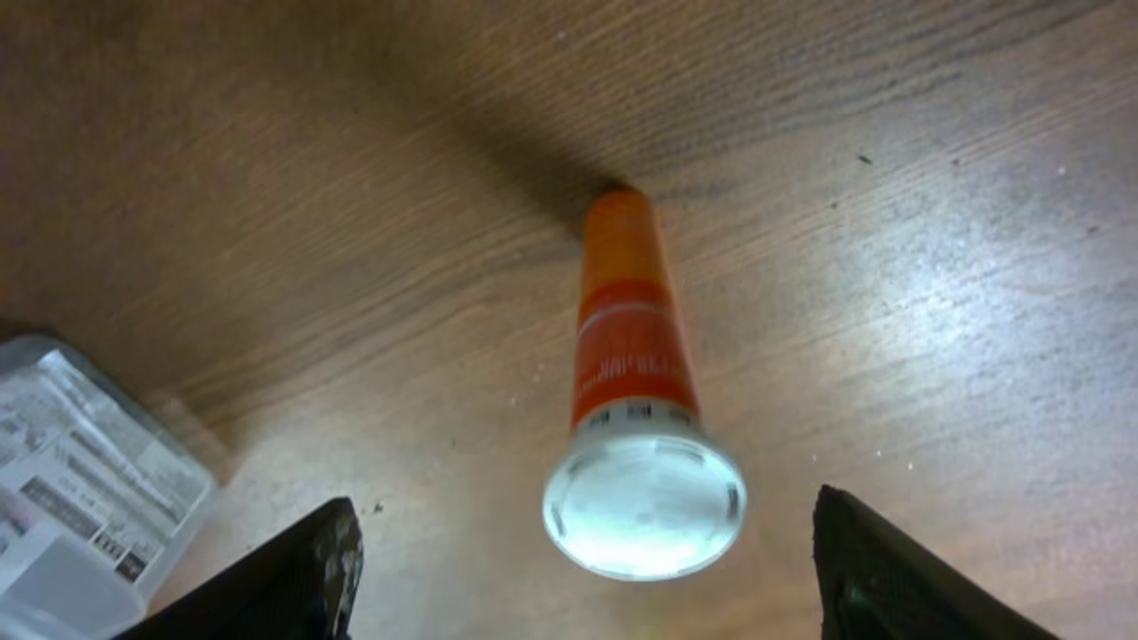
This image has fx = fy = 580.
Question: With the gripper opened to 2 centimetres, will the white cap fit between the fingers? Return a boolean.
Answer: false

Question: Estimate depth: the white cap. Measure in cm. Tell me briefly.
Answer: The camera sees the white cap at a depth of 9.2 centimetres.

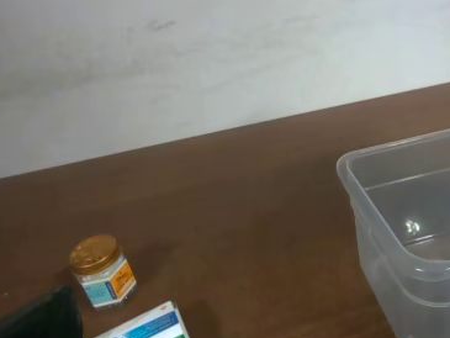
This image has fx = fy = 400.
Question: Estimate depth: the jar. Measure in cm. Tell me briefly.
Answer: The camera sees the jar at a depth of 31.3 centimetres.

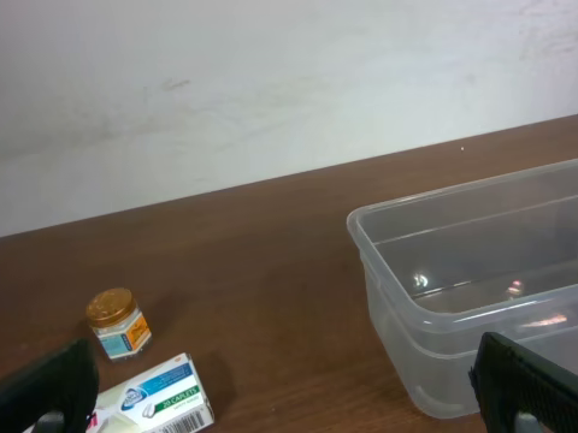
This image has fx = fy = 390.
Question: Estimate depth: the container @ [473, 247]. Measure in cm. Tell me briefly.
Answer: The camera sees the container @ [473, 247] at a depth of 33.5 centimetres.

